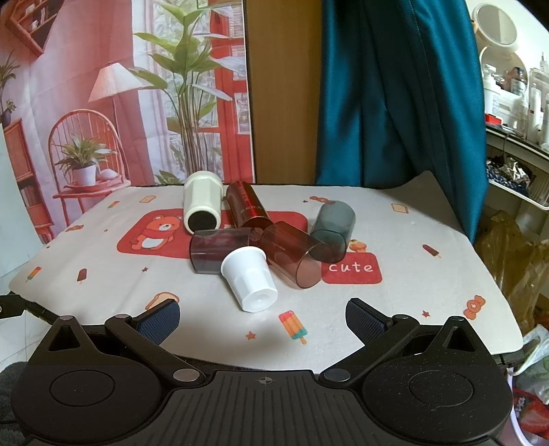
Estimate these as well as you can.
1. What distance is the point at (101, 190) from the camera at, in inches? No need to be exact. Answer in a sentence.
Relative to the camera, the point at (101, 190) sits at a depth of 36 inches.
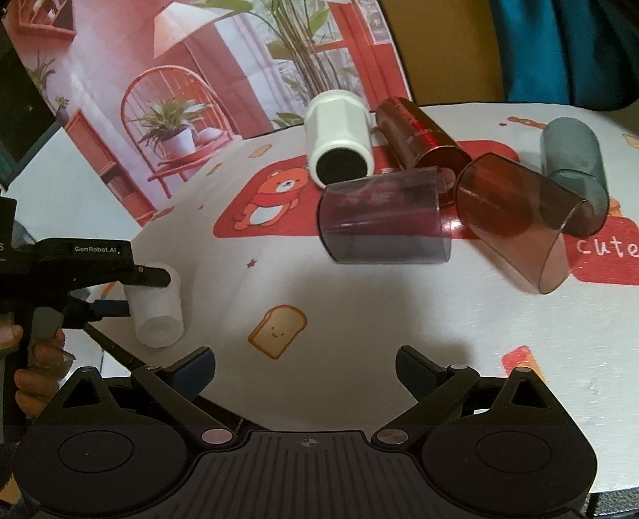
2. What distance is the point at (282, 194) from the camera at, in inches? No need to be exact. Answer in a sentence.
Relative to the camera, the point at (282, 194) sits at a depth of 15 inches.
